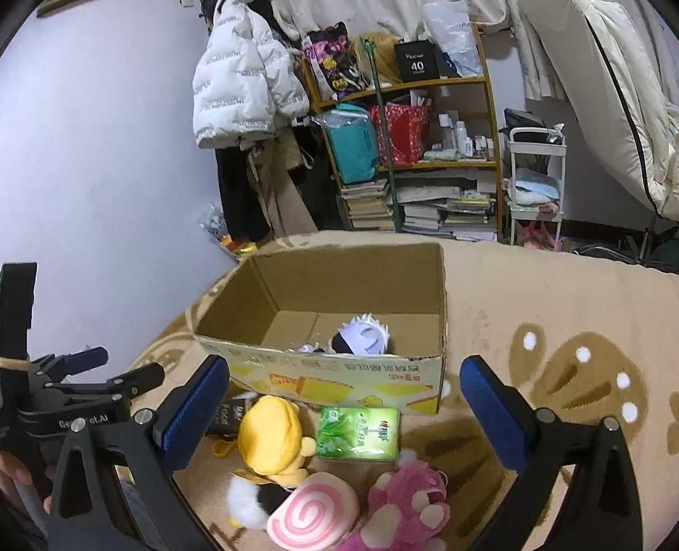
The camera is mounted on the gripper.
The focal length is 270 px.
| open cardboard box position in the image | 346,384 |
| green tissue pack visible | yes |
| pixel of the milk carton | not in this picture |
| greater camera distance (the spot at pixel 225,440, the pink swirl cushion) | the spot at pixel 225,440 |
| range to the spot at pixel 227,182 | 106.2 cm |
